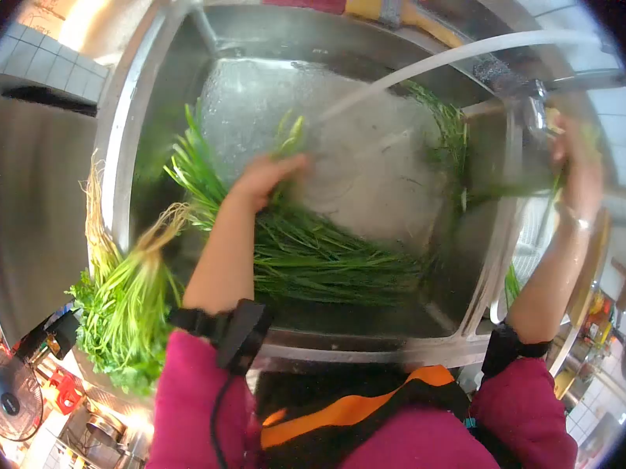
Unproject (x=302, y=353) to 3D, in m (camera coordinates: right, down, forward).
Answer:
(-0.013, 0.158, 0.291)

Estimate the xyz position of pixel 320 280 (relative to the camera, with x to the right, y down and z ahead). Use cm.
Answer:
(1.2, 7.1, 36.7)

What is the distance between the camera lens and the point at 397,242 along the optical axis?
0.40 m

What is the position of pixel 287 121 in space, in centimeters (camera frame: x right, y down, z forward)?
(-3.7, -17.4, 33.9)

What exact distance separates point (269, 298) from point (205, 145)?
0.26m

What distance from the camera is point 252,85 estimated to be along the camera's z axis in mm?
322

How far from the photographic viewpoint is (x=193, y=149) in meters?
0.33

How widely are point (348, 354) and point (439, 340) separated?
0.564ft

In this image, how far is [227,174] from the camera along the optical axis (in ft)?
1.12

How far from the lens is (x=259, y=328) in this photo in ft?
0.66

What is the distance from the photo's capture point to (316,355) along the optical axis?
293mm

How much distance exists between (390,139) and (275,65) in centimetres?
23.6

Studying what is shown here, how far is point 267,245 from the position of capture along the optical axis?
363 mm

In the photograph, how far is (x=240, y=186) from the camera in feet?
0.98

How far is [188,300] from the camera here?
0.22 m
